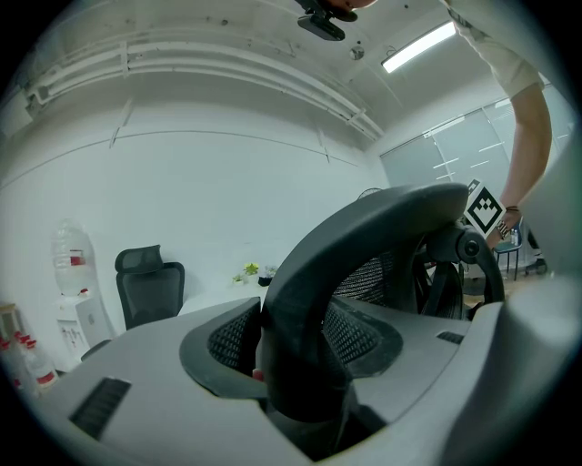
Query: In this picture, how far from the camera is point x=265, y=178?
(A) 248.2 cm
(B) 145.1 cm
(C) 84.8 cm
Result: (B)
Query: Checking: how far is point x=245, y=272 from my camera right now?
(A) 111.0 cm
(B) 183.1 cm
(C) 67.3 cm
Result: (A)
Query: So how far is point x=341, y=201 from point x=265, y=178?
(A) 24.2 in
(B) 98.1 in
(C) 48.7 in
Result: (C)
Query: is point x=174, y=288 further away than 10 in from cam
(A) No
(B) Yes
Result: (B)
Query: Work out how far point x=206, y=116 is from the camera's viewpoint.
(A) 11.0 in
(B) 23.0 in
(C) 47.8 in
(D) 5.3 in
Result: (C)
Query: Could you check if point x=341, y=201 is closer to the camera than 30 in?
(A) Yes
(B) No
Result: (B)
